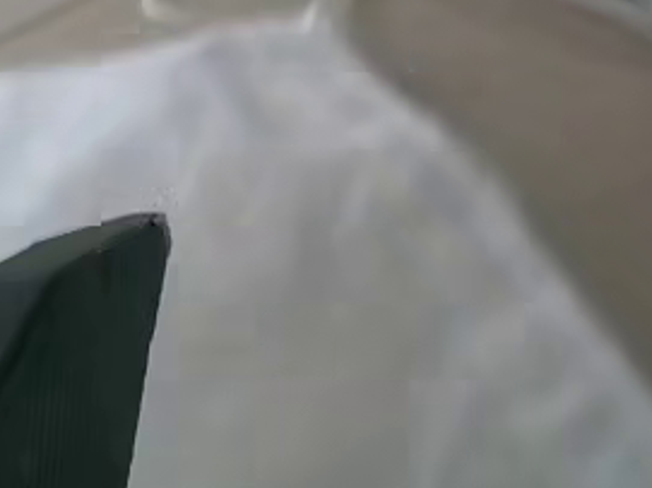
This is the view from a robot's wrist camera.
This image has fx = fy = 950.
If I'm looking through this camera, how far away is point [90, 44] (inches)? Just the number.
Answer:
10.8
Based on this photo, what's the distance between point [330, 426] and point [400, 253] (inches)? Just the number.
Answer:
1.9
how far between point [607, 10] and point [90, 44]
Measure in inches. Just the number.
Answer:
6.3
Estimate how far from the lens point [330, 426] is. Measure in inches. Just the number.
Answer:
7.1
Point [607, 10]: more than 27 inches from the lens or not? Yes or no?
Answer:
no
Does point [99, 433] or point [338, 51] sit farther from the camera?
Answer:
point [338, 51]
